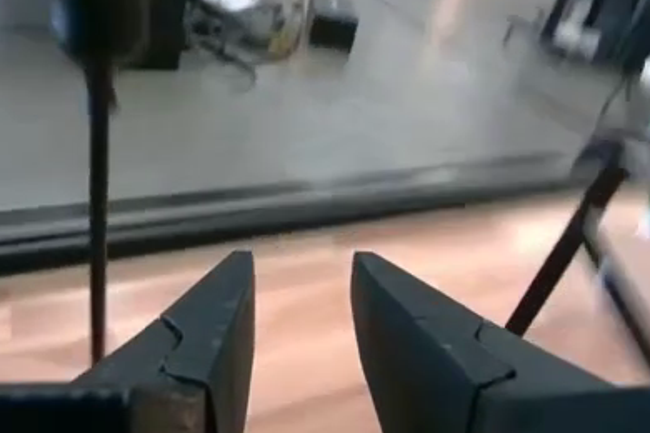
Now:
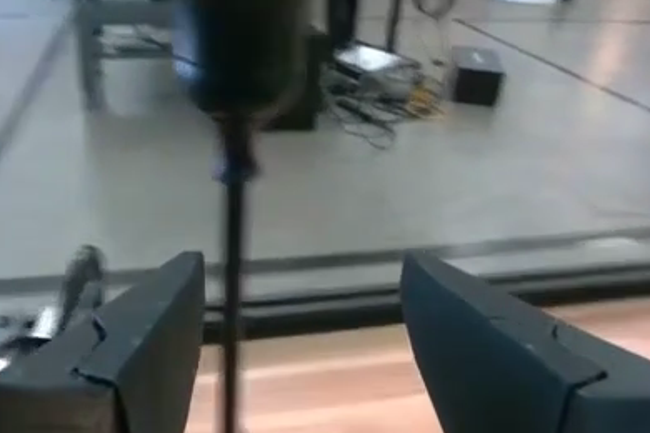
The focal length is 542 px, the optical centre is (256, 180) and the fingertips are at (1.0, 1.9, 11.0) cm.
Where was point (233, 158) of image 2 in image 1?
[97, 100]
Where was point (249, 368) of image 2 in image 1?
[113, 284]
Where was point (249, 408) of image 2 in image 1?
[113, 315]
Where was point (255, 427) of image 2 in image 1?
[119, 329]
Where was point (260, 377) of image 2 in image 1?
[124, 290]
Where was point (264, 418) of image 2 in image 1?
[127, 322]
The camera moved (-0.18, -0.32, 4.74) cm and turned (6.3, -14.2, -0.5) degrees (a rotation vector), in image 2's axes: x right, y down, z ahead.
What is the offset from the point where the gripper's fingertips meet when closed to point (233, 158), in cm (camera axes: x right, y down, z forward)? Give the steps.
Same point in image 1: (97, 100)
Lens distortion: small
Without the rotation = (97, 100) rotated by (-6.3, 14.2, 0.5) degrees = (237, 162)
Parallax in x = 237 - 233 = 4 px, too small to triangulate
Depth by eye ≈ 16.0 cm
Right of the camera = (x - centre x) * depth / focal length = (233 - 256) * 16.0 / 542 = -0.7 cm
Down from the camera = (y - centre y) * depth / focal length = (158 - 180) * 16.0 / 542 = -0.6 cm
From the fingertips = (right, down, depth) - fingertips = (-0.7, -0.6, 16.0) - (1.0, 1.9, 11.0) = (-1.7, -2.5, 5.0) cm
Would the fingertips close on that exact spot? no
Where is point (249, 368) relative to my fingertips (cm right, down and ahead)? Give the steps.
Same point in image 1: (113, 284)
Lens distortion: small
Without the rotation = (113, 284) rotated by (-6.3, 14.2, 0.5) degrees = (248, 342)
Parallax in y = 342 - 368 = -26 px
Pixels from centre = 342 - 180 = 162 px
Depth = (focal length * move down - pixels from centre * move ahead) / parallax = (542 * (-0.32) - 162 * 4.74) / (-26) = (-173.44 - 767.88) / (-26) = -941.32 / (-26) = 36.2 cm
Right of the camera = (x - centre x) * depth / focal length = (249 - 256) * 36.2 / 542 = -0.5 cm
Down from the camera = (y - centre y) * depth / focal length = (368 - 180) * 36.2 / 542 = 12.6 cm
From the fingertips = (right, down, depth) - fingertips = (-0.5, 12.6, 36.2) - (1.0, 1.9, 11.0) = (-1.5, 10.7, 25.2) cm
Would the fingertips close on that exact spot? no
